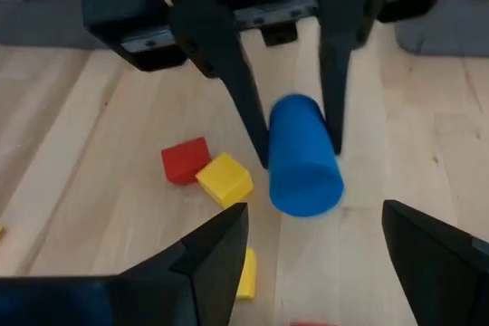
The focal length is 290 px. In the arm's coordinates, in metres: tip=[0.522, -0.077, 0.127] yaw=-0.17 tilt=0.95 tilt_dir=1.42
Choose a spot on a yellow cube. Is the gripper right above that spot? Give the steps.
Yellow cube: at (224, 177)
Where the gripper would land: (303, 285)
Gap right in the image ≈ -0.059 m
Gap up in the image ≈ 0.071 m
Image right, in the arm's axes = (cos(yaw), sin(yaw)) = (cos(-0.17), sin(-0.17)) = (0.986, -0.169)
Image up, in the arm's axes = (-sin(yaw), cos(yaw)) = (0.169, 0.986)
Move = gap right · image right + gap up · image up = -0.059 · (0.986, -0.169) + 0.071 · (0.169, 0.986) = (-0.046, 0.080) m
New position = tip + move = (0.522, -0.077) + (-0.046, 0.080) = (0.476, 0.003) m
Distance to move = √((-0.046)² + 0.080²) = 0.092 m
Lined up (within 0.02 m)? 0.092 ≥ 0.02, so no
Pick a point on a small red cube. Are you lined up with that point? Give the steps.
Small red cube: at (186, 157)
Where the gripper would land: (303, 285)
Gap right in the image ≈ -0.094 m
Gap up in the image ≈ 0.094 m
Image right, in the arm's axes = (cos(yaw), sin(yaw)) = (cos(-0.17), sin(-0.17)) = (0.986, -0.169)
Image up, in the arm's axes = (-sin(yaw), cos(yaw)) = (0.169, 0.986)
Move = gap right · image right + gap up · image up = -0.094 · (0.986, -0.169) + 0.094 · (0.169, 0.986) = (-0.077, 0.109) m
New position = tip + move = (0.522, -0.077) + (-0.077, 0.109) = (0.445, 0.032) m
Distance to move = √((-0.077)² + 0.109²) = 0.133 m
Lined up (within 0.02 m)? 0.133 ≥ 0.02, so no
